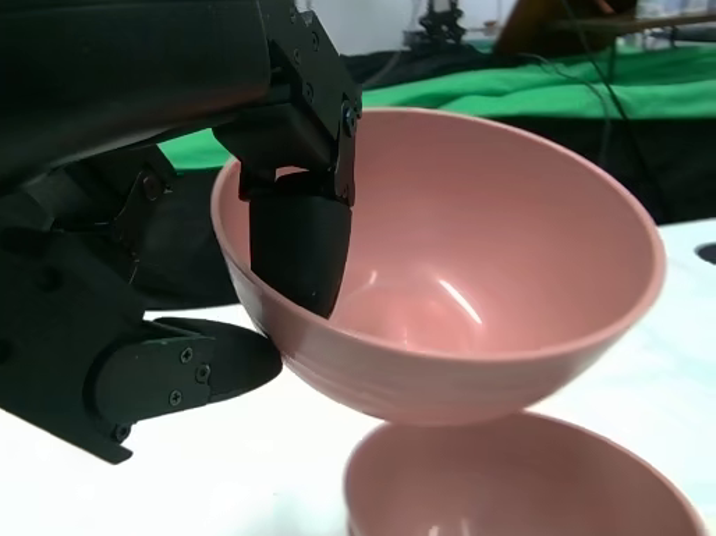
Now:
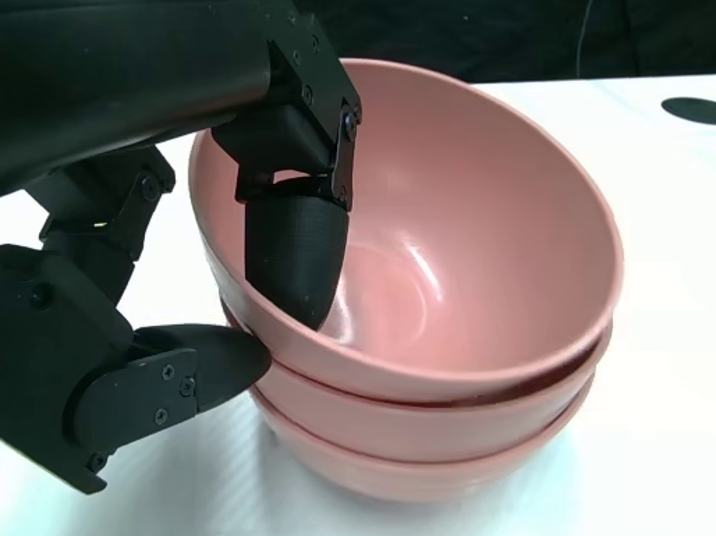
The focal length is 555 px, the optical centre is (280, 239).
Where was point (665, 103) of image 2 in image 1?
[699, 251]
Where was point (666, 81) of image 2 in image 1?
[695, 226]
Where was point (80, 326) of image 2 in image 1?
on the gripper
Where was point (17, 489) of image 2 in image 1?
out of view
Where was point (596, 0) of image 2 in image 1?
[610, 149]
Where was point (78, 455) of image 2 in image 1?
on the gripper
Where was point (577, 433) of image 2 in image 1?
out of view
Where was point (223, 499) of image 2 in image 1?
out of view
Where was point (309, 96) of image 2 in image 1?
on the gripper
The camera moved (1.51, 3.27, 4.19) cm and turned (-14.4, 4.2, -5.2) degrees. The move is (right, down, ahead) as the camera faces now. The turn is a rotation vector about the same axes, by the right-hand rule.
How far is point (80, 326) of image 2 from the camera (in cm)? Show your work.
Same point in image 1: it moves with the camera, so can't triangulate
Depth by eye ~ 9.1 cm
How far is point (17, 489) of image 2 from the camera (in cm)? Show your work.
Same point in image 1: out of view, so can't triangulate
Depth by eye ~ 19.4 cm
